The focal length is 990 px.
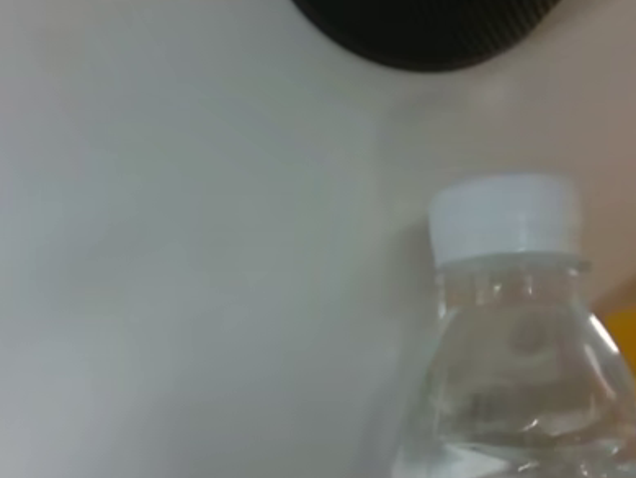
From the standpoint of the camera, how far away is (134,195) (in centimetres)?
22.7

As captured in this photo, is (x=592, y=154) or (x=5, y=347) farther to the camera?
(x=592, y=154)

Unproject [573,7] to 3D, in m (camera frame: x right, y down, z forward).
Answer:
(0.065, -0.059, 0.256)

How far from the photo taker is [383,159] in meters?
0.239

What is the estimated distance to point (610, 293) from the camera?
0.793ft

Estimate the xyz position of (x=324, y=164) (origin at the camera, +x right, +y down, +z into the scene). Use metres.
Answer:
(0.002, -0.018, 0.236)

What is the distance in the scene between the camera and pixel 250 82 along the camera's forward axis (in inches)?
9.33

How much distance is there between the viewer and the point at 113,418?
21.5 centimetres

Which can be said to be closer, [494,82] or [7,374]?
[7,374]

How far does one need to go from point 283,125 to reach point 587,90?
7.8 centimetres

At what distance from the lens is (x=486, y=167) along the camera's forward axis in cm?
24.3

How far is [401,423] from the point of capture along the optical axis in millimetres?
226

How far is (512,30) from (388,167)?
42 mm

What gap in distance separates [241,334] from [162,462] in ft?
0.108

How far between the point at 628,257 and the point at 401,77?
71 millimetres

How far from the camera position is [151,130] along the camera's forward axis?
0.756ft

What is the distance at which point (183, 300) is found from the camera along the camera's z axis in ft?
0.733

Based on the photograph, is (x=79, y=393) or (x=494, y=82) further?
(x=494, y=82)

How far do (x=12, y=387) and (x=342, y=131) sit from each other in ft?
0.314

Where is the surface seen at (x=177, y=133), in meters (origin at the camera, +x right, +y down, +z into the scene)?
(-0.033, -0.025, 0.231)

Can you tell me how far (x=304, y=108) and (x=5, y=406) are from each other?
9.6 cm
